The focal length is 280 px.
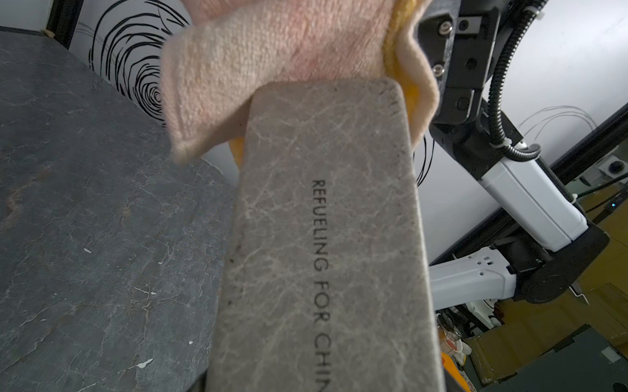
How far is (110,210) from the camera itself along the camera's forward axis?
411 mm

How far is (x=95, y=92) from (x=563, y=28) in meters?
0.910

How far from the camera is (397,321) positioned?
0.257ft

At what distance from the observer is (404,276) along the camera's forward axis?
0.084 m

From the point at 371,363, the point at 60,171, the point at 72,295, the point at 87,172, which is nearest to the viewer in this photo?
the point at 371,363

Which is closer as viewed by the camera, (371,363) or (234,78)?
(371,363)

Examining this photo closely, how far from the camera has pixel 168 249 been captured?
0.426 m

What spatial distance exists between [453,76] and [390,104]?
9.5 cm

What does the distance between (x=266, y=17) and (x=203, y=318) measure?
14.92 inches

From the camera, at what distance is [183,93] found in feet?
0.339

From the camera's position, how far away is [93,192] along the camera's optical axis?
0.413m

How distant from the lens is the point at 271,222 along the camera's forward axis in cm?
9.7

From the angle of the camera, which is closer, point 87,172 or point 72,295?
point 72,295

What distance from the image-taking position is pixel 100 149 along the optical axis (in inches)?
18.94

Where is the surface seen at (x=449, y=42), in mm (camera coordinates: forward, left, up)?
(165, -80, 84)

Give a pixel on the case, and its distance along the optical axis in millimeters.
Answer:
(326, 265), 89 millimeters

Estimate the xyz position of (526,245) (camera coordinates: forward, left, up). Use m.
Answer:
(0.372, -0.298, -0.065)

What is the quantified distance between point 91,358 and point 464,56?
0.408 metres
